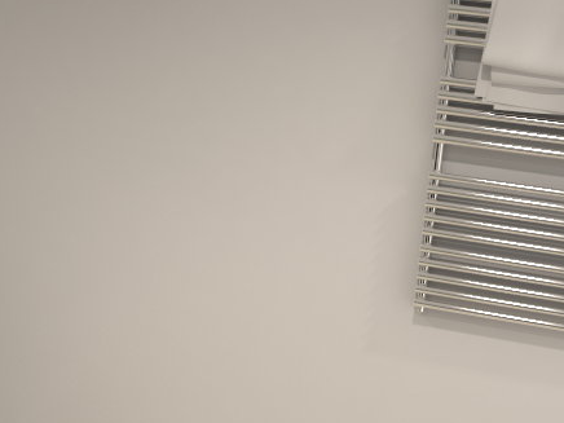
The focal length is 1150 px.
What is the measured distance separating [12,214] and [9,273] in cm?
17

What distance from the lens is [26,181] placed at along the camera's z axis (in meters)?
3.11

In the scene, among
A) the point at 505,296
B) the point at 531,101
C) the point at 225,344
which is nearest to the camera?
the point at 531,101

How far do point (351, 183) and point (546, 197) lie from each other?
48cm

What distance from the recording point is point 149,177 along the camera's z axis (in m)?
3.00

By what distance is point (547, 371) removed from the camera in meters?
2.80

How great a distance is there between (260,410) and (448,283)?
62 cm

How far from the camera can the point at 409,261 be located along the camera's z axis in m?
2.84

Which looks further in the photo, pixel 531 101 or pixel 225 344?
pixel 225 344

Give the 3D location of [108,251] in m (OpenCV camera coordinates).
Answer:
(-0.47, 0.11, 3.08)

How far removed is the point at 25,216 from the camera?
3.14 metres

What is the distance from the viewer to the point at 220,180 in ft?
9.67

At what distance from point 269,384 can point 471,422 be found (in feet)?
1.75

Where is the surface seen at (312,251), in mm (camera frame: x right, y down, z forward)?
(77, 102, 2913)

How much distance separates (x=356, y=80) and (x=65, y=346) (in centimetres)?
111

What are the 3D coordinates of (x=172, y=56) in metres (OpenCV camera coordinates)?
(-0.28, -0.39, 2.92)

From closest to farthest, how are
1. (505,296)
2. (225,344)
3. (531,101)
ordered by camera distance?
(531,101)
(505,296)
(225,344)

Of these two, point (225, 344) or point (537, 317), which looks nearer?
point (537, 317)

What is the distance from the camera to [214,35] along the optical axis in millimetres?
2877

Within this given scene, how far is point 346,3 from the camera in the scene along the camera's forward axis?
2763 millimetres

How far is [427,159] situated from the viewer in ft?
9.13

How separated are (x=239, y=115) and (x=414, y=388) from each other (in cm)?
82

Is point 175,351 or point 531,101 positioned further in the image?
point 175,351
